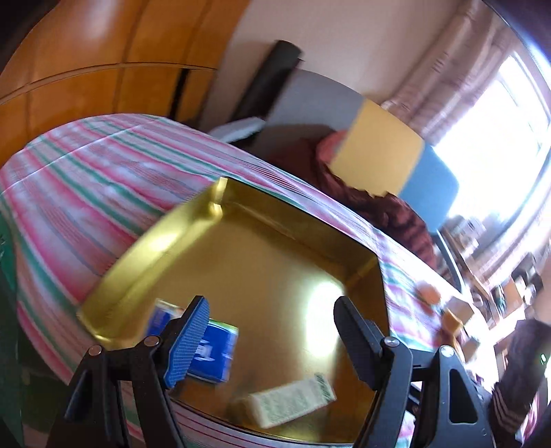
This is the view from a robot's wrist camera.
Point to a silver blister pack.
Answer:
not in frame
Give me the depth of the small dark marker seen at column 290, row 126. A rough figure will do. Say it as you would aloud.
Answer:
not in this picture
Estimate depth: the pale green-printed box. A rough figure will do. Say it as you would aloud.
Answer:
thirteen centimetres
how far is it the spot at pixel column 108, row 255 to the gold tray seen at column 272, row 255
A rough figure will do. Say it as you would aloud.
Answer:
twenty-one centimetres
Find a blue Tempo tissue pack and give the pixel.
Answer:
column 214, row 352
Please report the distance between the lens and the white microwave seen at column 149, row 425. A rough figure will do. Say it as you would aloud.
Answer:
not found
